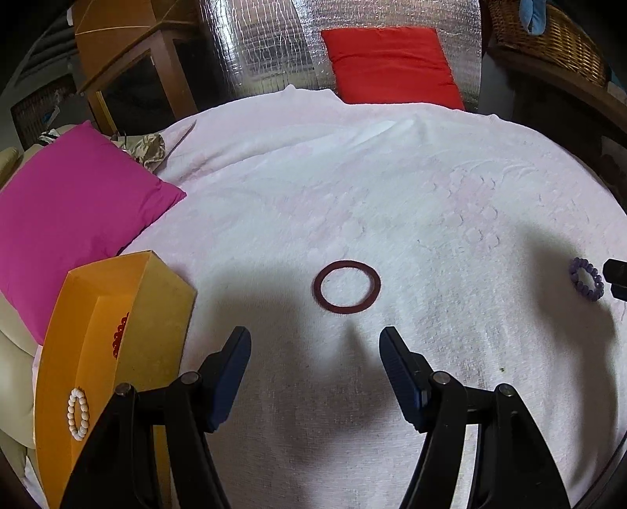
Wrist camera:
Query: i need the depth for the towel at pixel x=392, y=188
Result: Approximately 0.249 m
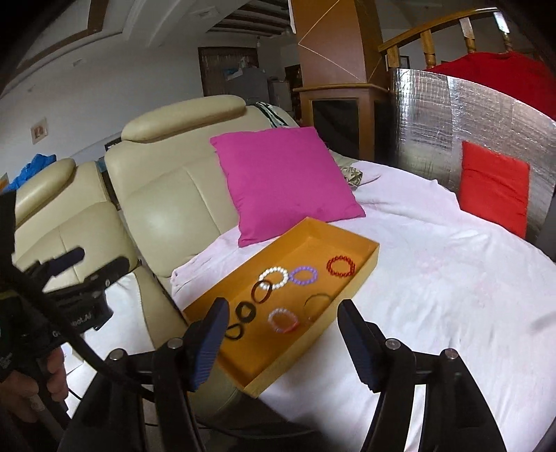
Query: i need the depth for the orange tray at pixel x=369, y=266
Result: Approximately 0.394 m
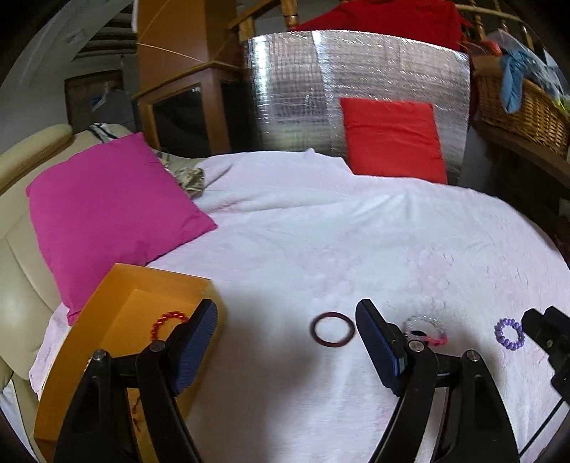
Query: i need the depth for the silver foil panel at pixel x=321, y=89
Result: Approximately 0.743 m
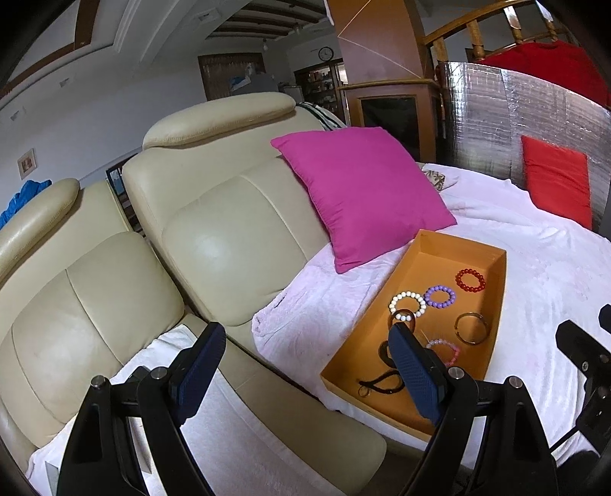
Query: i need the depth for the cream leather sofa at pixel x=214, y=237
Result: Approximately 0.460 m
